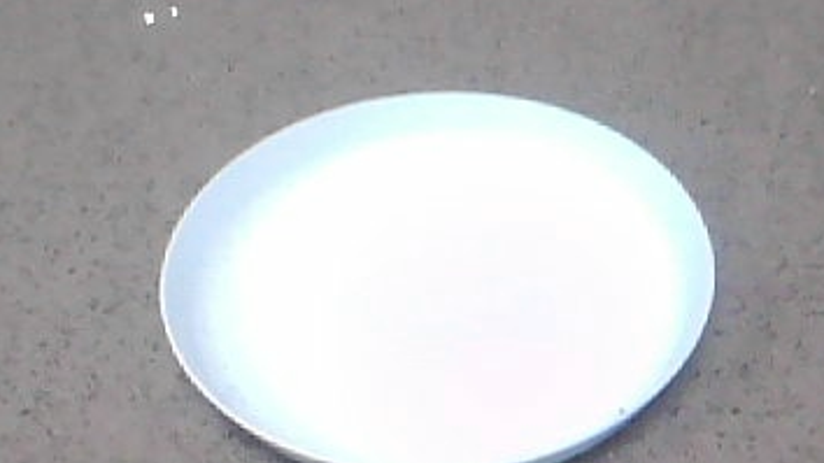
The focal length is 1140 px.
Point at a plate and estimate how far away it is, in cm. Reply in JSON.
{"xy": [427, 289], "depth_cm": 40.0}
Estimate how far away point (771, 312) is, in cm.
38.9
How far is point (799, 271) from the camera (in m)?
0.401
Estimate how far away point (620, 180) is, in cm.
42.1
